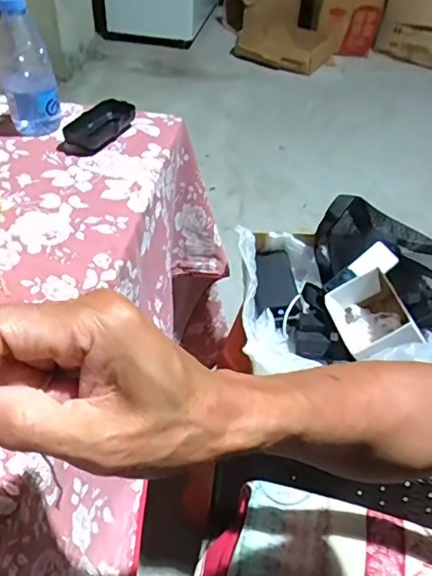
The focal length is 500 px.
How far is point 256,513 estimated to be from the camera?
0.606 meters

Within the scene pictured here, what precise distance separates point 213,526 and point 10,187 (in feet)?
1.551

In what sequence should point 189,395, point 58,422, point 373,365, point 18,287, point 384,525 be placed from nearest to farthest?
point 58,422, point 189,395, point 373,365, point 18,287, point 384,525

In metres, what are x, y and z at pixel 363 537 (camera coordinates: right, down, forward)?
(0.164, 0.278, 0.556)

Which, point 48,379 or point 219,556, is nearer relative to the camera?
point 48,379

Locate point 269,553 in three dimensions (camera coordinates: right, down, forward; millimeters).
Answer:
(62, 305, 571)

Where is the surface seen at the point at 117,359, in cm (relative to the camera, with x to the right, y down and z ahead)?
(-4.0, 2.9, 20.1)

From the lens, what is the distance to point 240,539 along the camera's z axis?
586 millimetres

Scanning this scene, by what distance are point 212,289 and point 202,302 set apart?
36mm

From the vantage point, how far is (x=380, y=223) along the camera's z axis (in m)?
0.857

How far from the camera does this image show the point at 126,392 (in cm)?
20.5

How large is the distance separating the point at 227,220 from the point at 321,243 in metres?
1.063

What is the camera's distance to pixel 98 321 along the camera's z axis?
0.659ft

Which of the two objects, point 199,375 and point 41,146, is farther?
point 41,146

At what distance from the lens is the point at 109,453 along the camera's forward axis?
196mm

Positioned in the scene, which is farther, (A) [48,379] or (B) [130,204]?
(B) [130,204]

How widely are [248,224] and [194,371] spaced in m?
1.681

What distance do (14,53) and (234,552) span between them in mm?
660

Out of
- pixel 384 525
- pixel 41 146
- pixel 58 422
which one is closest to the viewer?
pixel 58 422

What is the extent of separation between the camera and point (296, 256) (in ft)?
2.875

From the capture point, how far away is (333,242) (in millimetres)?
871

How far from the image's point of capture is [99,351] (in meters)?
0.200

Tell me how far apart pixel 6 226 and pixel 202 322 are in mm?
550
